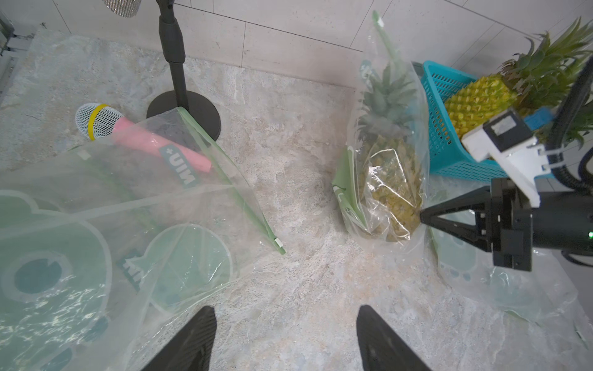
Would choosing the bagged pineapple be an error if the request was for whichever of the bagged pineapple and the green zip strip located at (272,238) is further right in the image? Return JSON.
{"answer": "no"}
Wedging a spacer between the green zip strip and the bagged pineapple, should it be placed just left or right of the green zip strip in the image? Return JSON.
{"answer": "right"}
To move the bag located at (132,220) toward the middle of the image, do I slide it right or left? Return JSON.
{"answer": "right"}
